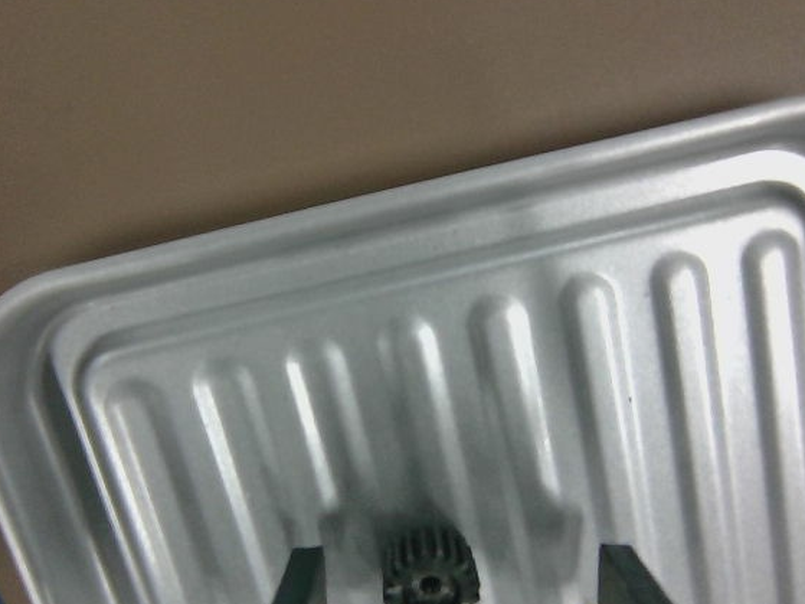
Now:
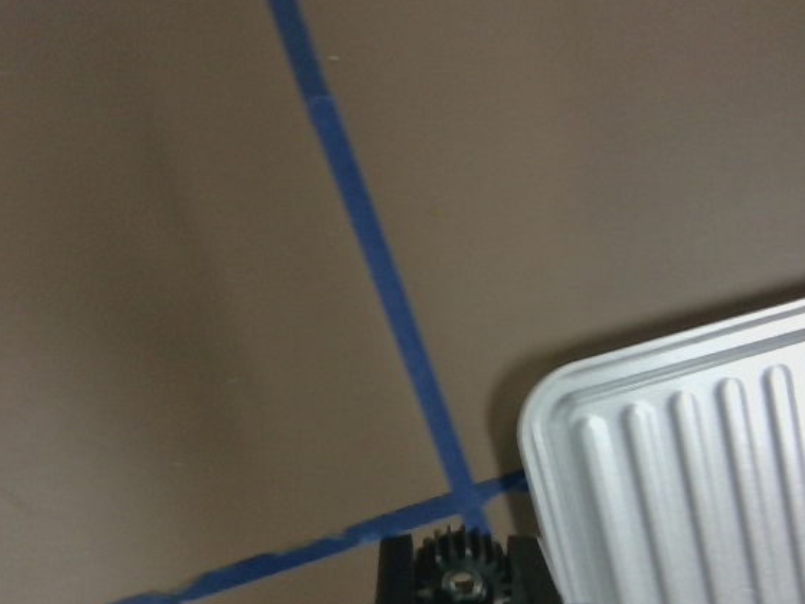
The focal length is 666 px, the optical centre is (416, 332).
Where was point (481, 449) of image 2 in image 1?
out of view
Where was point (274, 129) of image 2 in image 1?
out of view
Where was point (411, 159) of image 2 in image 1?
out of view
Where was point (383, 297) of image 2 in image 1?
out of view
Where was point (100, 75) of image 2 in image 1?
out of view
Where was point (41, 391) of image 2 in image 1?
out of view
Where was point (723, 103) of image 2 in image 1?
out of view
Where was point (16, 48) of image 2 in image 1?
out of view
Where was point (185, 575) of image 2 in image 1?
out of view
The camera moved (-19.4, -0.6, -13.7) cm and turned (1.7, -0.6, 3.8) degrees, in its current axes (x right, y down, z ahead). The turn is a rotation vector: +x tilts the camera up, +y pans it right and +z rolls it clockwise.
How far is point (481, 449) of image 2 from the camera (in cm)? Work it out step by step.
Match in image 1: out of view, so can't triangulate
Depth: about 28.1 cm
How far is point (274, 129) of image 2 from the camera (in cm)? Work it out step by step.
Match in image 1: out of view, so can't triangulate
Depth: about 25.5 cm
